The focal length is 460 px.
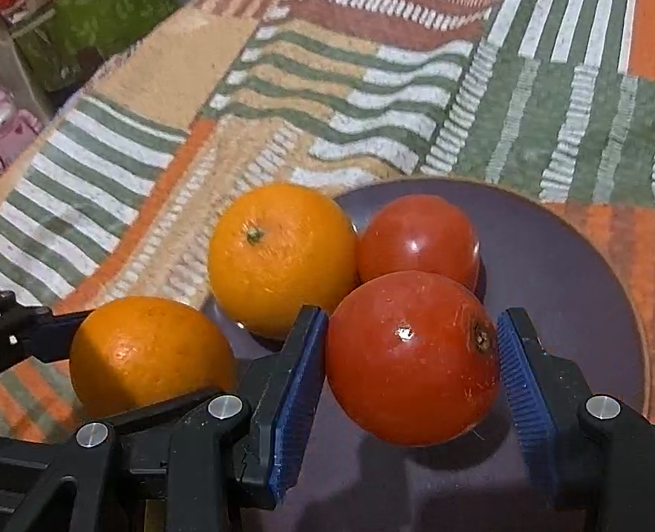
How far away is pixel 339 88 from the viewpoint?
0.295m

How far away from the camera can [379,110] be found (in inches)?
10.88

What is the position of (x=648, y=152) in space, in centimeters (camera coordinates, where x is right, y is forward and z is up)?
(18.7, 21.5, 6.3)

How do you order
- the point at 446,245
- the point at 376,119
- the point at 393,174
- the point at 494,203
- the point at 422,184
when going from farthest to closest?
the point at 376,119, the point at 393,174, the point at 422,184, the point at 494,203, the point at 446,245

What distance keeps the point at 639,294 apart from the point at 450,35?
0.228 m

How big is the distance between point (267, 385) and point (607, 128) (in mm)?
238

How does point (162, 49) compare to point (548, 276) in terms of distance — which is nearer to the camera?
point (548, 276)

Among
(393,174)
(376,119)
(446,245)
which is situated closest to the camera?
(446,245)

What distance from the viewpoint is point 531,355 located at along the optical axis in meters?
0.092

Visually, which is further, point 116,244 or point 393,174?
point 116,244

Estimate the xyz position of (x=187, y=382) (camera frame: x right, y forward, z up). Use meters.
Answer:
(-0.046, 0.140, -0.038)

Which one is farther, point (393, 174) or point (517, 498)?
point (393, 174)

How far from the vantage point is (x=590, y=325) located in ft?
0.481

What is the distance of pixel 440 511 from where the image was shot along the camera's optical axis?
140 mm

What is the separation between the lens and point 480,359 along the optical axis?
104 mm

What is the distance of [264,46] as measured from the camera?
33.3 centimetres

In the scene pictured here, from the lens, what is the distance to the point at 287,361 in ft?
0.325

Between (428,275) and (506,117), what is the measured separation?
187mm

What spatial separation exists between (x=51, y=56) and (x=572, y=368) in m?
1.599

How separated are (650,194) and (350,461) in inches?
7.86

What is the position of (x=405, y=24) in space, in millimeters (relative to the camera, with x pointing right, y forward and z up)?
(54, 308, 181)

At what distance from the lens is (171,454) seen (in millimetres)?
72

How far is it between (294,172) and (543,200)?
144 millimetres
